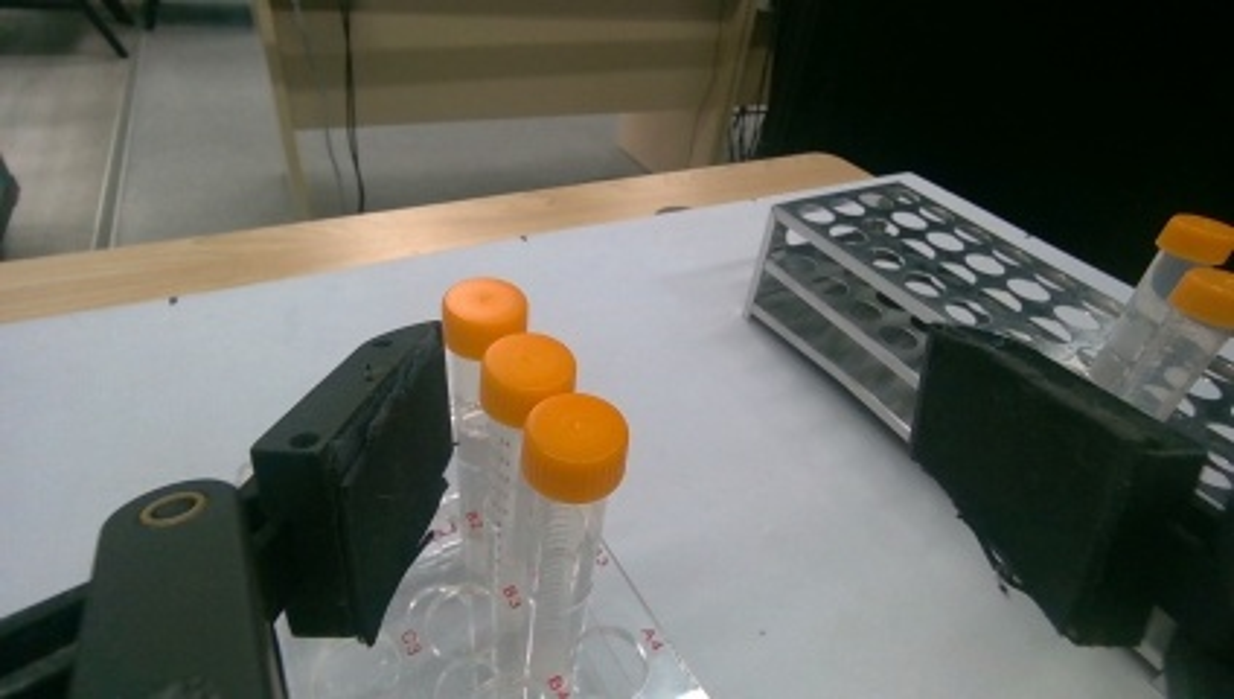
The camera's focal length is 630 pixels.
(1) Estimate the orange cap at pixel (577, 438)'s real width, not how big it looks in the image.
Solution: 19 millimeters
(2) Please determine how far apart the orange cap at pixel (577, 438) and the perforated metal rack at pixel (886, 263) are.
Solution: 236 millimeters
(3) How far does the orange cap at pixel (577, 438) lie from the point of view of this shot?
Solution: 121 millimeters
